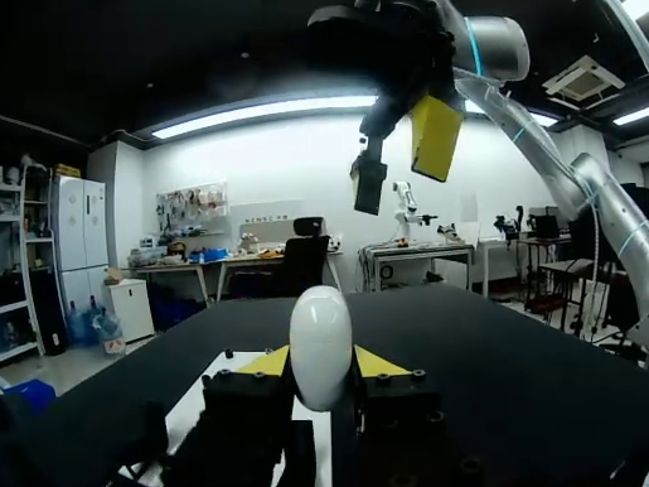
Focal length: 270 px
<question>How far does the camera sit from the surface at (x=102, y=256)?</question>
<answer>About 251.1 cm.</answer>
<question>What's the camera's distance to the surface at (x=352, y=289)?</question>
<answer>About 307.8 cm.</answer>
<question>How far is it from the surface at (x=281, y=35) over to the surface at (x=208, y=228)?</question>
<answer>About 256.9 cm.</answer>
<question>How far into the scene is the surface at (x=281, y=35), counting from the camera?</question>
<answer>About 236.1 cm.</answer>
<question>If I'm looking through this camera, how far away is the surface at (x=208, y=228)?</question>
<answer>About 320.4 cm.</answer>
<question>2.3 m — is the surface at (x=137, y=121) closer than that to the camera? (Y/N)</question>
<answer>N.</answer>
